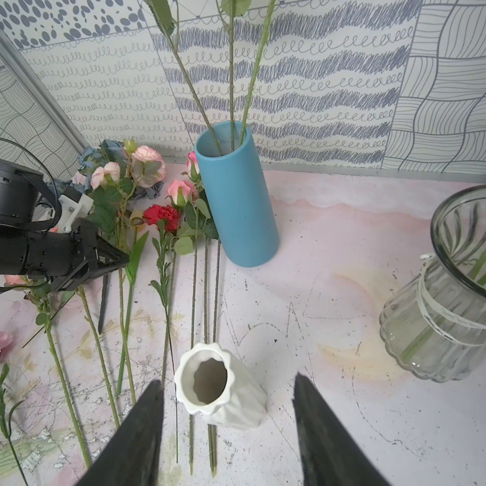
### Compared with the blue vase at (x=233, y=174), which side is the red carnation at (x=157, y=213) on in the image, left or right?
left

### As seen in the frame, on which horizontal side of the fingertips is the white vase at (x=203, y=392)?
left

### The blue vase at (x=233, y=174) is fixed. To meet it, should the red carnation at (x=157, y=213) go farther from the camera or closer to the camera? Reply with one of those two words.
closer

